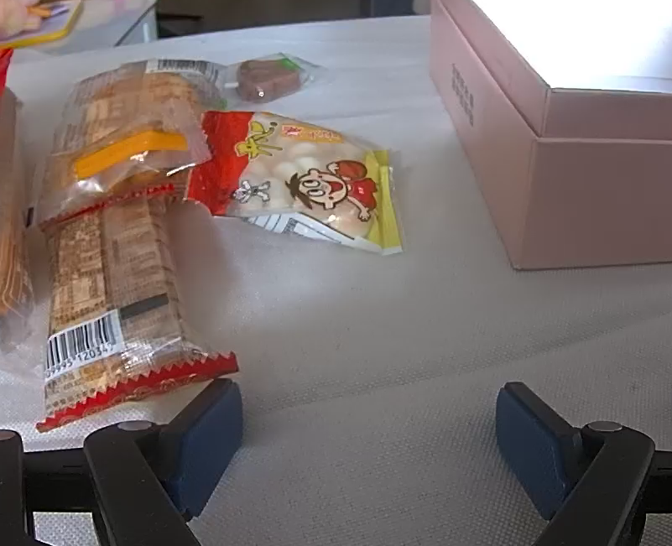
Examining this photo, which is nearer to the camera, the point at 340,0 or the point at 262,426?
the point at 262,426

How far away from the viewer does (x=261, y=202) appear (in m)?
0.210

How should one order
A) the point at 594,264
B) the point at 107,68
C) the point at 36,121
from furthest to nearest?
the point at 107,68 → the point at 36,121 → the point at 594,264

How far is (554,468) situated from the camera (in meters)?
0.102

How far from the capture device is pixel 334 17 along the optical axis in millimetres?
2250

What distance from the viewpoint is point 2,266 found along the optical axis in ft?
0.582

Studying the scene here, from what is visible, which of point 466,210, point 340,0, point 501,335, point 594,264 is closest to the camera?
point 501,335

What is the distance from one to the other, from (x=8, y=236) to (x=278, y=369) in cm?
9.9

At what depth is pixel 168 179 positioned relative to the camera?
0.206 metres

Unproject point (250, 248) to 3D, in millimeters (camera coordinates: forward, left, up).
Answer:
(224, 31, 9)

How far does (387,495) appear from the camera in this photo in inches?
5.68

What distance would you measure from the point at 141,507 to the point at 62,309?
10.9 centimetres

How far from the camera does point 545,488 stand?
0.349 feet

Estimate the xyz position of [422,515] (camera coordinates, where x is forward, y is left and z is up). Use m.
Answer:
(0.139, -0.020, -0.057)

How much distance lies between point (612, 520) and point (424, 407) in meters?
0.097

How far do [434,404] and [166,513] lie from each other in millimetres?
103

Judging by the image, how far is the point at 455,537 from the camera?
0.134m

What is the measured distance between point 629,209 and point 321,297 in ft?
0.355

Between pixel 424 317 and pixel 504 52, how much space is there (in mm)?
101

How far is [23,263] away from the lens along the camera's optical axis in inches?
7.53

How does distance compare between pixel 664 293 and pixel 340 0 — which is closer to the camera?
pixel 664 293

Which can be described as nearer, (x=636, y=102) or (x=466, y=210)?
(x=636, y=102)

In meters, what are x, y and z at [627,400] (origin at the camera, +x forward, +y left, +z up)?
(0.163, -0.082, -0.037)
